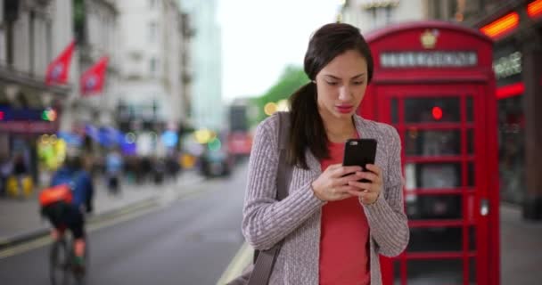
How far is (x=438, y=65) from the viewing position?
5426 millimetres

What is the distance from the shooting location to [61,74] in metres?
22.0

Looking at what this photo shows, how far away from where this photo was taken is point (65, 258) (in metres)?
7.97

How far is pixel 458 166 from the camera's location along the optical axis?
5.48 meters

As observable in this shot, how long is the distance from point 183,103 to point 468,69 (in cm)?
7002

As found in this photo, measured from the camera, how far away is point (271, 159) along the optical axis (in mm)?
1969

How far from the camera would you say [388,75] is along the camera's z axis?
5.41m

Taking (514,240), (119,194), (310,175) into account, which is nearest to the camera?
(310,175)

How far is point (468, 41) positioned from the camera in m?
5.46

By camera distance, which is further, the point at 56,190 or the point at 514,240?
the point at 514,240

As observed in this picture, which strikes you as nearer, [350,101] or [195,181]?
[350,101]

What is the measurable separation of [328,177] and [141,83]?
58.5 metres

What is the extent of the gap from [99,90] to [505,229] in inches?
792

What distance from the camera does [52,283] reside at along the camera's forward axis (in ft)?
26.5

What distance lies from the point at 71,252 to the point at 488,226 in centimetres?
523

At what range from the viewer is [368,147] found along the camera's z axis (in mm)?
1819

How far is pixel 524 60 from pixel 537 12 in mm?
1151

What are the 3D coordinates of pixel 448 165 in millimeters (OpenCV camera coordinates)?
(1599, 204, 5527)

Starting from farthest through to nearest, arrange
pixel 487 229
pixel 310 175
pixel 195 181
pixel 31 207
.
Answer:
pixel 195 181
pixel 31 207
pixel 487 229
pixel 310 175

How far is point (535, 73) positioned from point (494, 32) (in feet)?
7.89

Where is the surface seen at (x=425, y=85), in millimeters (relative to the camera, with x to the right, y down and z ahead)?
(1356, -504, 5391)

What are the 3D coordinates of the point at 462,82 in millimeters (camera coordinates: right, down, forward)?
(1661, -523, 5340)

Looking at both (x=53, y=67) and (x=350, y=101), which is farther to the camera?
(x=53, y=67)
